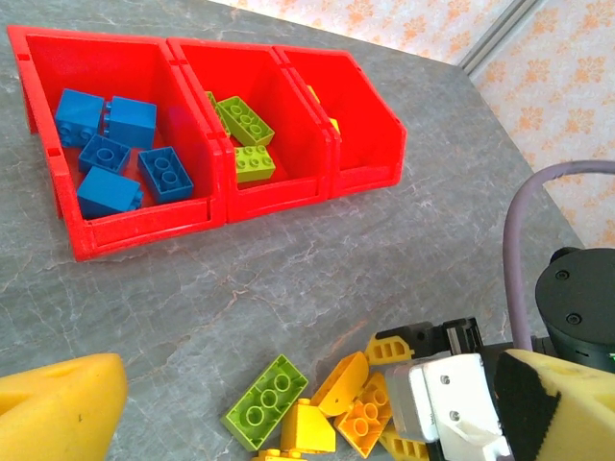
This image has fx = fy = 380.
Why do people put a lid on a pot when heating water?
A lid keeps the heat in, so the water boils sooner.
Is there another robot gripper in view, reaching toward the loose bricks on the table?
Yes, another gripper is by the loose bricks.
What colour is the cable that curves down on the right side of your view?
The cable is a greyish purple.
How far back from the lens is the red bins at x=144, y=225? Use cm.
28.7 centimetres.
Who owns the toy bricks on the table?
I can't tell from the photo.
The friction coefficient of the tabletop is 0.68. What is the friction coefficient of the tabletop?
It is 0.68.
Tell me how far it is between the spot at pixel x=522, y=442 and the spot at pixel x=380, y=91. Use cm.
62.7 centimetres.
